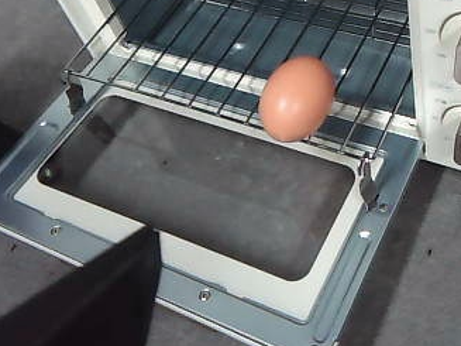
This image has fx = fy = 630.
Query: What's the distance from the claw tips to the egg @ [298, 95]? (Unit: mm) A rough figure will do. Tell me briefly.
Result: 281 mm in a straight line.
